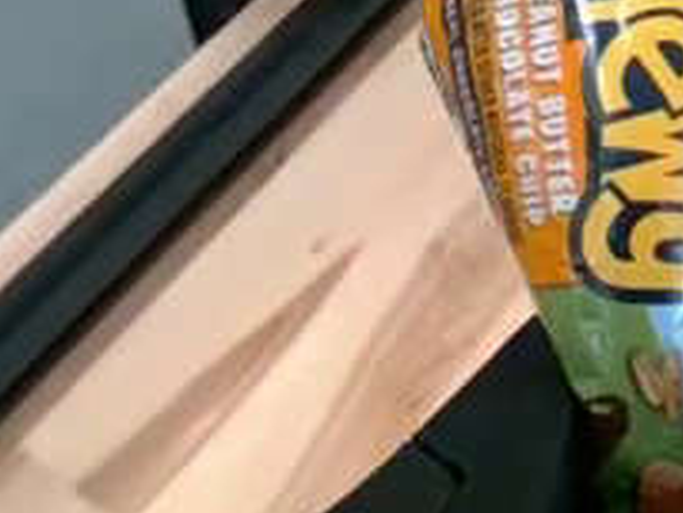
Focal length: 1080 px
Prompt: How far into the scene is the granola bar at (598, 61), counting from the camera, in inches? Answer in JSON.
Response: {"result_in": 3}

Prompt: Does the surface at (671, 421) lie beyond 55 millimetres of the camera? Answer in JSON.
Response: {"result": true}

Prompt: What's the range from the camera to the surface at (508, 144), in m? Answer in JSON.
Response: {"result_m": 0.08}

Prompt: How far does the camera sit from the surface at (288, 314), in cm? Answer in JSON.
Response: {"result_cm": 34}

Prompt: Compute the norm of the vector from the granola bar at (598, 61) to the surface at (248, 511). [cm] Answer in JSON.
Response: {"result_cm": 25}

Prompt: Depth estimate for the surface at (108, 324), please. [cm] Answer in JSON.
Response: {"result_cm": 34}

